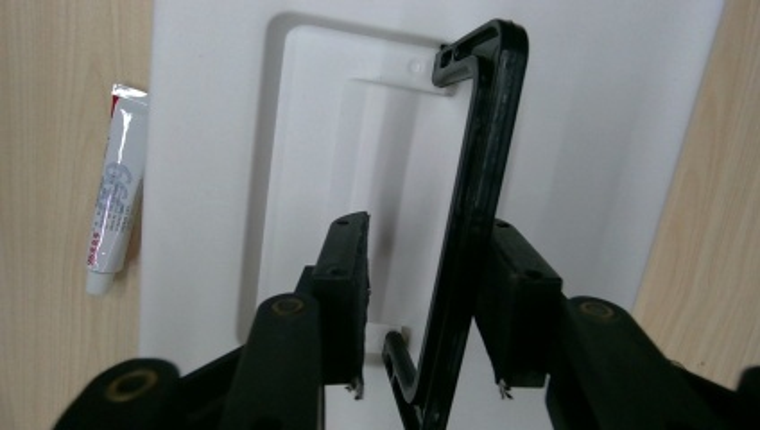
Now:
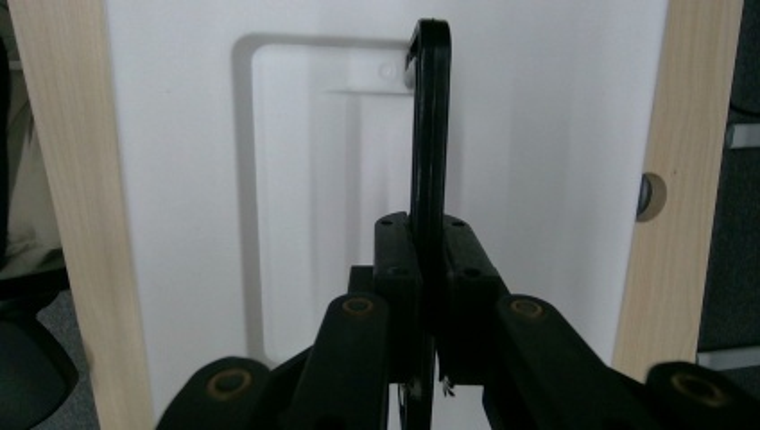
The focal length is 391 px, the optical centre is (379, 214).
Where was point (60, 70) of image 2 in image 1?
[16, 160]
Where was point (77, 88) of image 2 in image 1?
[33, 181]
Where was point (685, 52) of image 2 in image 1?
[741, 235]
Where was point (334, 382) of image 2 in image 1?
on the gripper
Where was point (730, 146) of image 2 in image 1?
out of view
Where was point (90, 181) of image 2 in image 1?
[31, 279]
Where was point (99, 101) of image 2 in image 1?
[54, 197]
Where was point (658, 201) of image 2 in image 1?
hidden
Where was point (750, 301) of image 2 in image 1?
out of view
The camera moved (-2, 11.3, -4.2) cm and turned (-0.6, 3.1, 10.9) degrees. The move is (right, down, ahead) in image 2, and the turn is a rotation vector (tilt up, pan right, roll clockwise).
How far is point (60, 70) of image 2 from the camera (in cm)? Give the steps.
In image 1: (16, 160)
Lens distortion: small
Without the rotation = (16, 160) rotated by (0.6, -3.1, -10.9) degrees = (-30, 228)
Parallax in y = 228 - 70 = 158 px
Pixels from centre = 228 - 214 = 14 px
Depth = (focal length * move down - pixels from centre * move ahead) / parallax = (391 * 11.3 - 14 * (-4.2)) / 158 = (4418.3 - (-58.8)) / 158 = 4477.1 / 158 = 28.3 cm
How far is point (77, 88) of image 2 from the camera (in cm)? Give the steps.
In image 1: (33, 181)
Lens distortion: small
Without the rotation = (33, 181) rotated by (0.6, -3.1, -10.9) degrees = (-7, 247)
Parallax in y = 247 - 88 = 159 px
Pixels from centre = 247 - 214 = 33 px
Depth = (focal length * move down - pixels from centre * move ahead) / parallax = (391 * 11.3 - 33 * (-4.2)) / 159 = (4418.3 - (-138.6)) / 159 = 4556.9 / 159 = 28.7 cm
